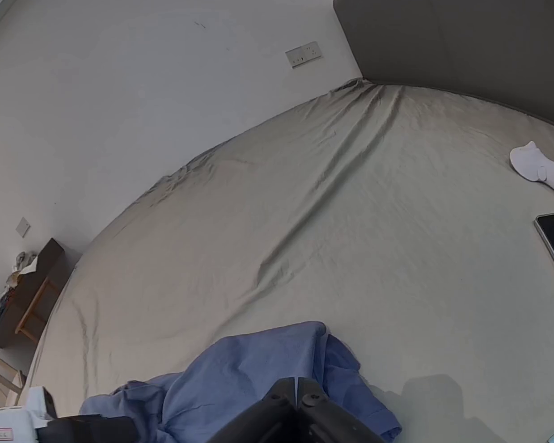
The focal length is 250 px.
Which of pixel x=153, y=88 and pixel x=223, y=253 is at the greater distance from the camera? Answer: Pixel x=153, y=88.
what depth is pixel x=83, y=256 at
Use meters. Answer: 1.317 m.
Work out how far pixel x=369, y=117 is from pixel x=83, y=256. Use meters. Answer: 1.693 m.
